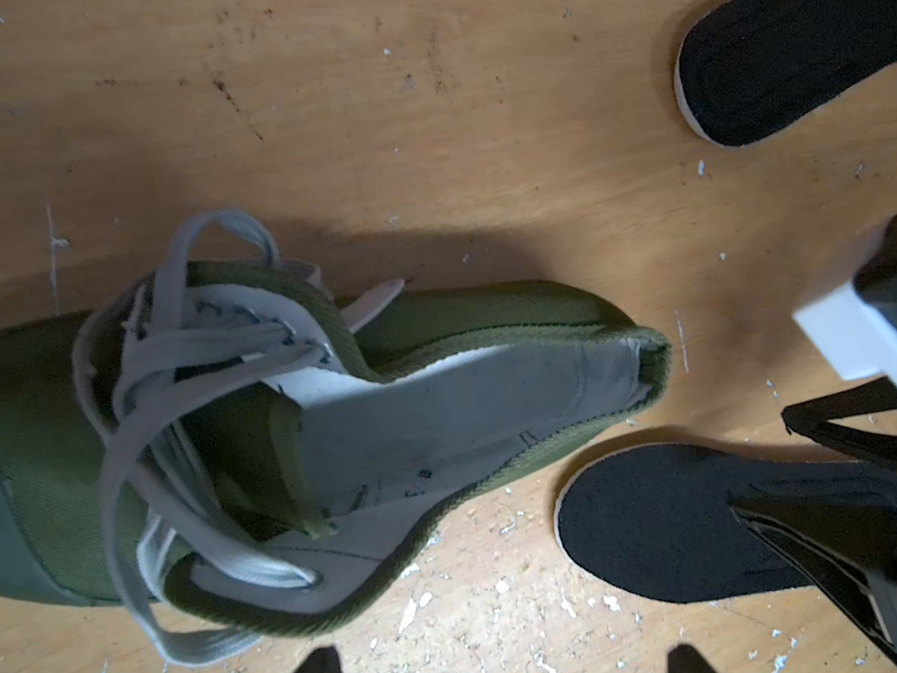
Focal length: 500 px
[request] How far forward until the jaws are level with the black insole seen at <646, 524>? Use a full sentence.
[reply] The approach-axis offset between the TCP and the black insole seen at <646, 524> is 139 millimetres.
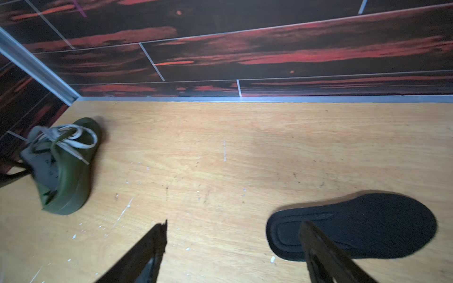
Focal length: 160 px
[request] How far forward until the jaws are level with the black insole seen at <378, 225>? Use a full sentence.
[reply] The approach-axis offset between the TCP and the black insole seen at <378, 225> is 90 millimetres.
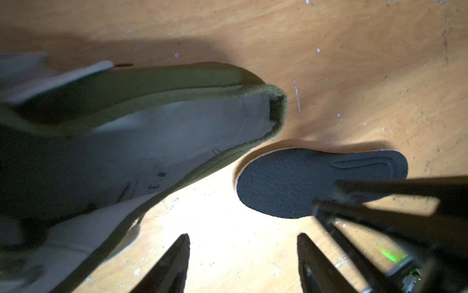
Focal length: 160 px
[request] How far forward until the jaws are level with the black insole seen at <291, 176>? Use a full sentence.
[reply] The approach-axis offset between the TCP and the black insole seen at <291, 176> is 89 millimetres.
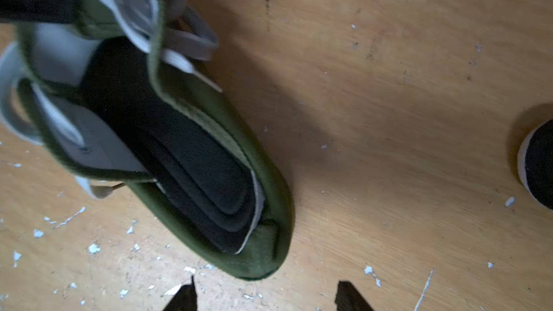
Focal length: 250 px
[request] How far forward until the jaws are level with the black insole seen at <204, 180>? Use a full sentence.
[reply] The approach-axis offset between the TCP and the black insole seen at <204, 180> is 96 millimetres.
